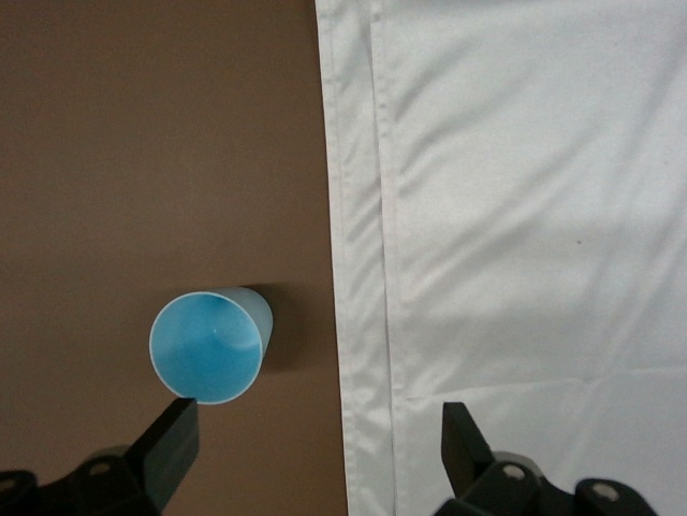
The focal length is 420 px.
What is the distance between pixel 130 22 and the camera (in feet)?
1.085

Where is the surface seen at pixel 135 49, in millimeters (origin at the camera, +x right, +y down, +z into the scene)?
(-171, -172, 333)

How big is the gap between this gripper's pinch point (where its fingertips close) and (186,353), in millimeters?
185

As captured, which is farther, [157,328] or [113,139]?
[113,139]

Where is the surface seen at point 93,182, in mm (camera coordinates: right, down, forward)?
(-212, -67, 346)

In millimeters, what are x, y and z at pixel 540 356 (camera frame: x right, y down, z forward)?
(163, 79, 349)

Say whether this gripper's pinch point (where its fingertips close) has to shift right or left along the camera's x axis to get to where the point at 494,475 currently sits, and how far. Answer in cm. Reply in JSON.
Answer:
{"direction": "right", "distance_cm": 4.7}

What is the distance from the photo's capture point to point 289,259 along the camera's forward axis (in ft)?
1.144

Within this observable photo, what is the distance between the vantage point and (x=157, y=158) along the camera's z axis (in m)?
0.342

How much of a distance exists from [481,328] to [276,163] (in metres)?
0.218

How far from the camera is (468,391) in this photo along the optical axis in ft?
1.162

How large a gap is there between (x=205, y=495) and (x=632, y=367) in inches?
15.30

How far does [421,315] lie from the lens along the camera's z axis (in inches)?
13.71

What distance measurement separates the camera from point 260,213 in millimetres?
345

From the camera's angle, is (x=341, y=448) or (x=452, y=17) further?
(x=341, y=448)

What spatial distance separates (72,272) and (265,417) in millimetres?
208

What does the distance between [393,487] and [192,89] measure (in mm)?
379

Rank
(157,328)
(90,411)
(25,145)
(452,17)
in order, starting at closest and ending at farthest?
(157,328)
(452,17)
(25,145)
(90,411)

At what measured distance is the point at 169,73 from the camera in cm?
33.5

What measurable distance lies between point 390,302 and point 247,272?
4.82 inches

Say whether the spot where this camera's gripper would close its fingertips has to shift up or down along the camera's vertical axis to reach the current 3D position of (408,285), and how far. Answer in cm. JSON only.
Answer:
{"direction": "up", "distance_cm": 4.3}

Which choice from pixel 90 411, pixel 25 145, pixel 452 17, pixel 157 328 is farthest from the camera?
pixel 90 411

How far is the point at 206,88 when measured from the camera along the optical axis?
1.099 feet

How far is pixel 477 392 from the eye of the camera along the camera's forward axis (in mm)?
354

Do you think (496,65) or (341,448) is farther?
(341,448)

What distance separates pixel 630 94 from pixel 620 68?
0.021m

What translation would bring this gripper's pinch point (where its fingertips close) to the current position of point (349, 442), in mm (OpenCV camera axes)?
(13, 95, 198)
